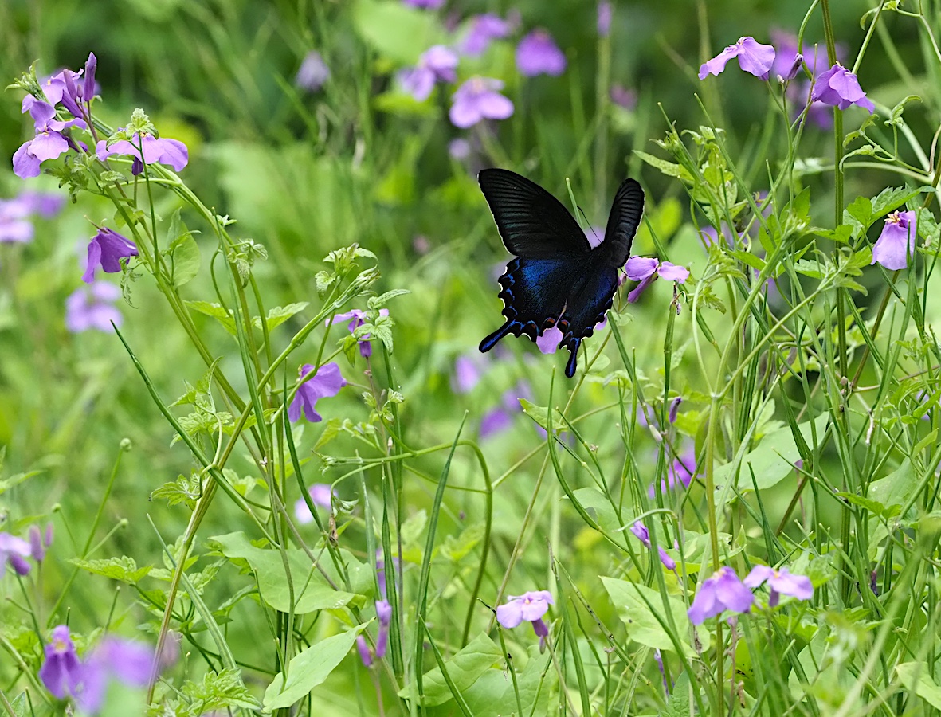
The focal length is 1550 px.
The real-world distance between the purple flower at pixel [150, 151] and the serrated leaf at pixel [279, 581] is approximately 0.200 m.
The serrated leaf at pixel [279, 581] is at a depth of 0.701 m.
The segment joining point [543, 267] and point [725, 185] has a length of 0.186 m.
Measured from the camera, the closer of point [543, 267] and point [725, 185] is point [725, 185].
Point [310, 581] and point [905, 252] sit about 0.308 m from each other.
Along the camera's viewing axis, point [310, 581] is 0.712 m out.
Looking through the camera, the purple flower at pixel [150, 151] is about 0.674 m away.
